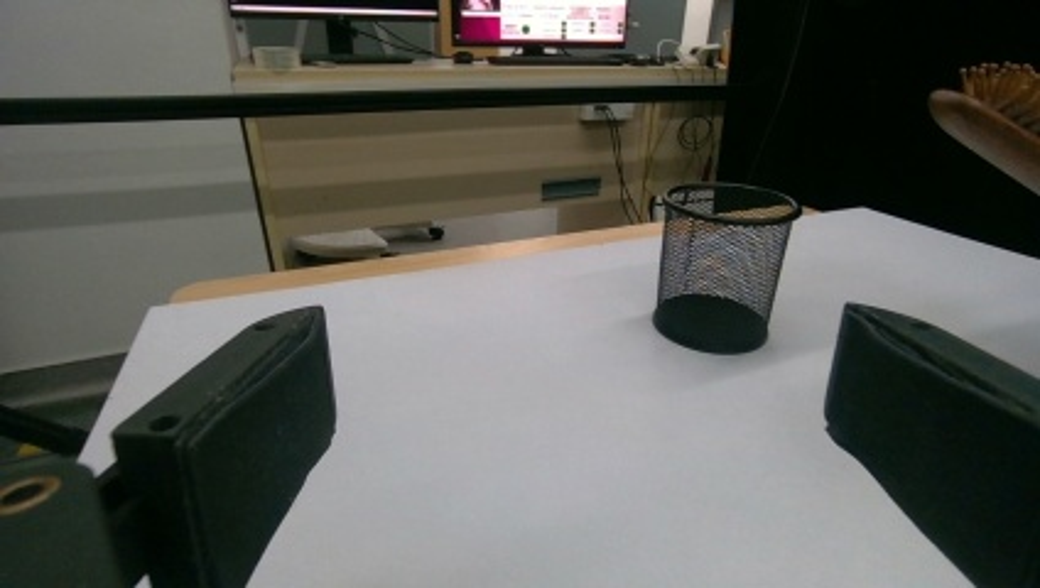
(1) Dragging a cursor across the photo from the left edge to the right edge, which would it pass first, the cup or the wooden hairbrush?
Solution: the cup
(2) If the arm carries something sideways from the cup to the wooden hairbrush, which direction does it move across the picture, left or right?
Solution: right
